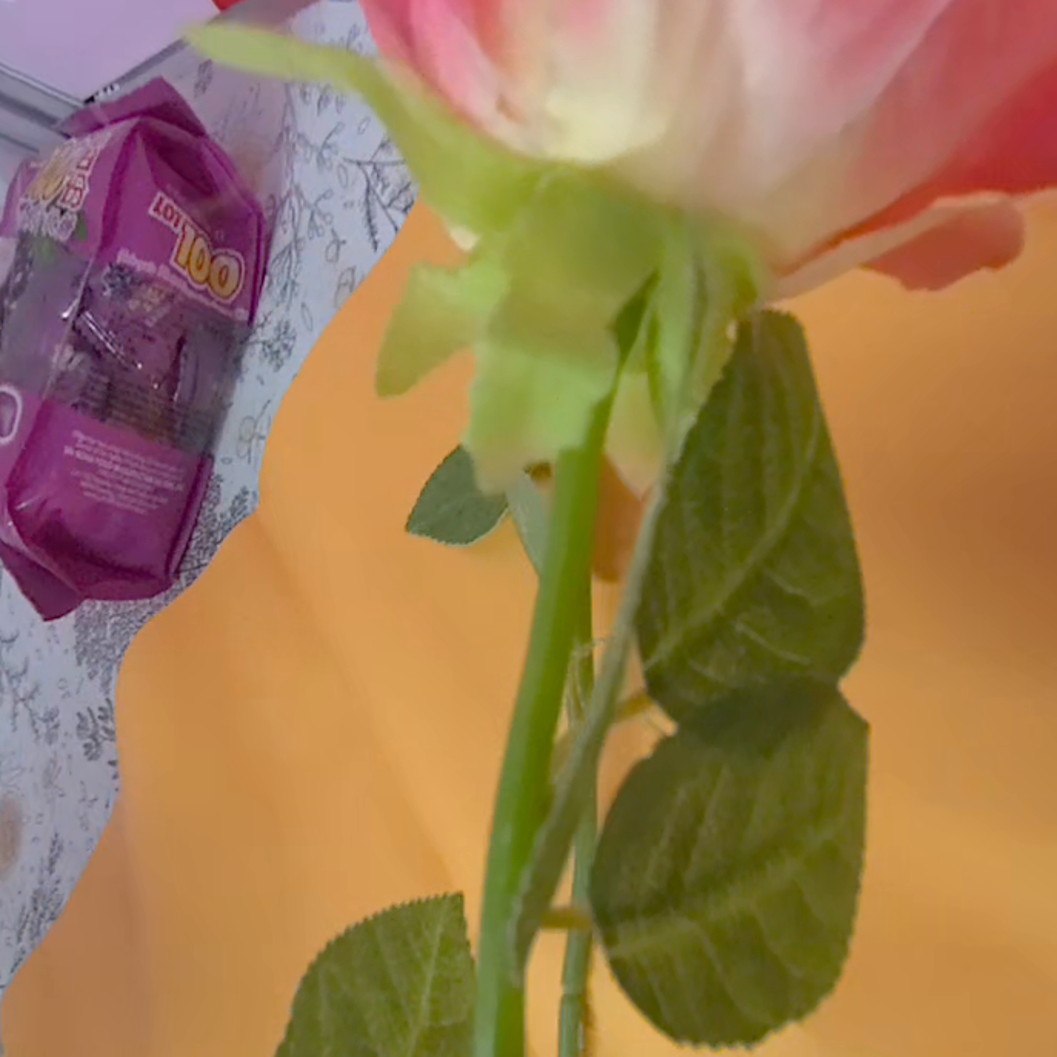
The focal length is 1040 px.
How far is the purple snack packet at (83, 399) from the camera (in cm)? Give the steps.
Real size: about 18.0 cm
Opposite edges: (23, 591), (179, 95)
Size in pixels = sqrt((179 - 23)^2 + (591 - 95)^2) = 520 px
Distance from the camera = focal length * real size / size in pixels = 1040 * 18.0 / 520 = 36.0 cm
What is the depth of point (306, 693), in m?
0.329
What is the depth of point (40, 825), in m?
0.472
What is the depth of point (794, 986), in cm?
8.2
